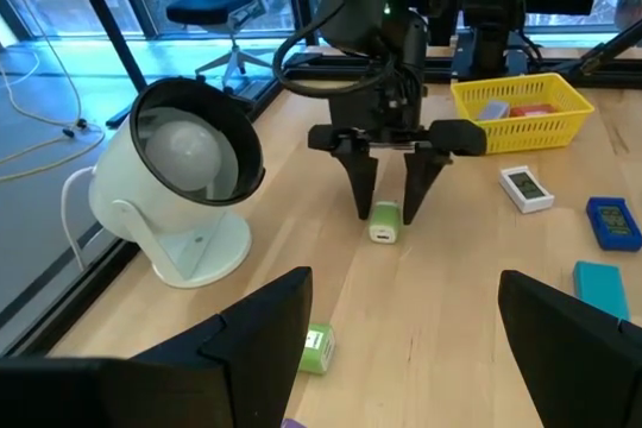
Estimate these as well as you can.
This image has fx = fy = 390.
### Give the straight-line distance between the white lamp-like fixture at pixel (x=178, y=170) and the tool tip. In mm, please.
around 259 mm

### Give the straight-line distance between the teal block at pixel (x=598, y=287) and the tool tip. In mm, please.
around 286 mm

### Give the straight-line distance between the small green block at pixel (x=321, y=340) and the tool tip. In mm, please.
around 203 mm

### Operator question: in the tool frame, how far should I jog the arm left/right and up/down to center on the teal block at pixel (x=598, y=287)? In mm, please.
184 mm right, then 110 mm down

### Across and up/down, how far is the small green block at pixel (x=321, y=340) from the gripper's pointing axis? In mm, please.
46 mm left, then 132 mm down

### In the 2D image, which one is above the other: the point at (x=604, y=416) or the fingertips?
the fingertips

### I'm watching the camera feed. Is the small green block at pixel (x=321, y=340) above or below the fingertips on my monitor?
below

